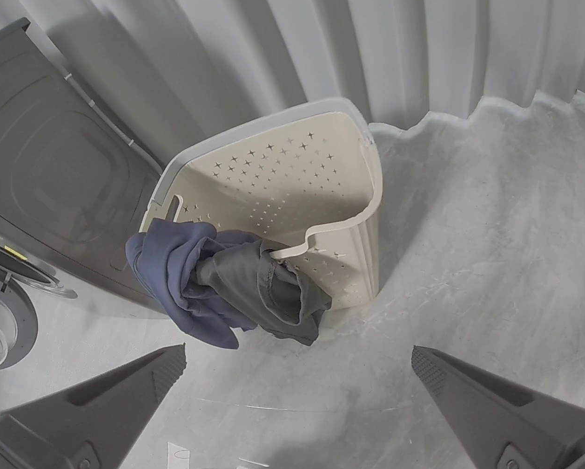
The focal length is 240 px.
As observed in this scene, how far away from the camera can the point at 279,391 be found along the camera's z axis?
19.13 inches

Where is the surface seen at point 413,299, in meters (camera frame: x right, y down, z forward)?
(0.261, 0.141, 0.484)

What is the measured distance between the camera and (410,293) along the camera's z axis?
1.612ft

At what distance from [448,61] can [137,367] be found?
0.861 metres

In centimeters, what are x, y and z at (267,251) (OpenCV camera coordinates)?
(-2.9, 1.9, 27.9)

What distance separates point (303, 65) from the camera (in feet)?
1.881

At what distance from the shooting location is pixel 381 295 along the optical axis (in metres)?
0.514

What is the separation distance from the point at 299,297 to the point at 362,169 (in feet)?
0.897

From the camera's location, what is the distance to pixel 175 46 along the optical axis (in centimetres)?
49.0

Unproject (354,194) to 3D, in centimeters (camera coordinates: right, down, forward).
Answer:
(13.7, -8.9, 52.0)

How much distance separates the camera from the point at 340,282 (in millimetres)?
381

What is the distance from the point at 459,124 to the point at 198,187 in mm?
814

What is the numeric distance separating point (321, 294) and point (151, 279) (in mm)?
245

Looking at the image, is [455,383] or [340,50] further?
[340,50]

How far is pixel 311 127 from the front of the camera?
1.300 feet

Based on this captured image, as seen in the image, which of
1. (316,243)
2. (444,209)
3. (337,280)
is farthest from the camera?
(444,209)

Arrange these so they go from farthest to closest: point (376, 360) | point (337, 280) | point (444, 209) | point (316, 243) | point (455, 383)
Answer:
point (444, 209), point (376, 360), point (337, 280), point (316, 243), point (455, 383)

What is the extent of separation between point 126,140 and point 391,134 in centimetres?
81.4

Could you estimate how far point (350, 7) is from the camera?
44.5 cm

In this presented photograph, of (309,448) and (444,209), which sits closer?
(309,448)

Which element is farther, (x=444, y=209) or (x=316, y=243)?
(x=444, y=209)

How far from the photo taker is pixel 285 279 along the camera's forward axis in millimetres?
270

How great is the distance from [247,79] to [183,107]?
0.202 metres
